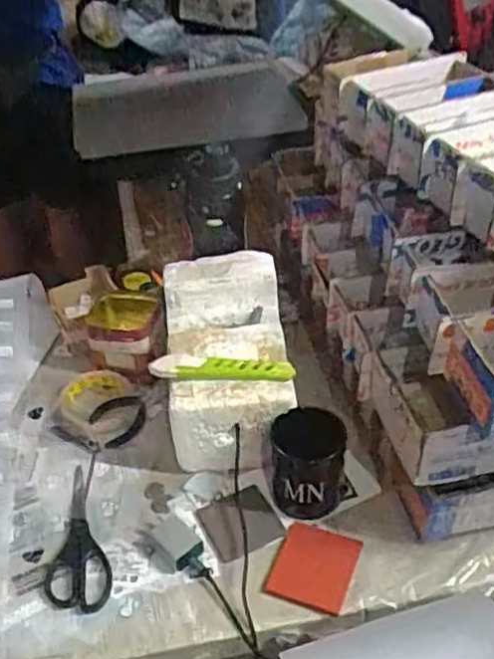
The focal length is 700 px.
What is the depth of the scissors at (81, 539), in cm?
77.7
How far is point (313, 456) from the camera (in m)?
0.72
